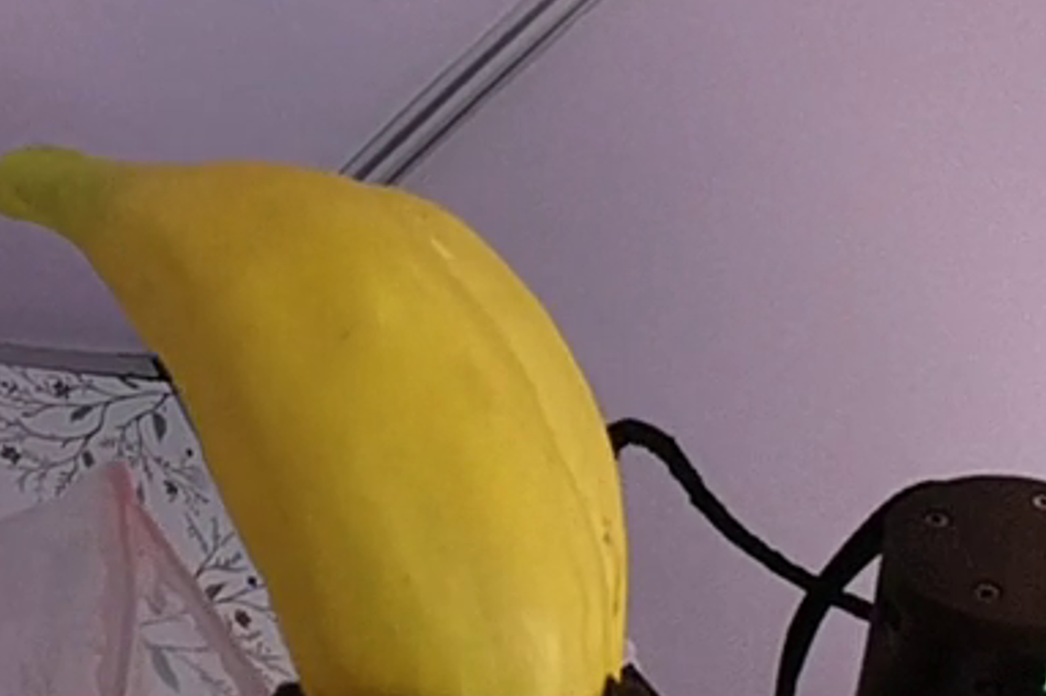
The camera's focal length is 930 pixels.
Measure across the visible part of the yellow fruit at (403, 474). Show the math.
Physical size ~ 3.7 cm
Edge pixels: (250, 551), (585, 384)
Size in the image = sqrt((585 - 250)**2 + (551 - 384)**2) = 374 px
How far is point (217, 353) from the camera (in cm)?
8.3
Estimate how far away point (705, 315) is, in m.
0.635
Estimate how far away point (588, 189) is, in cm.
68.8
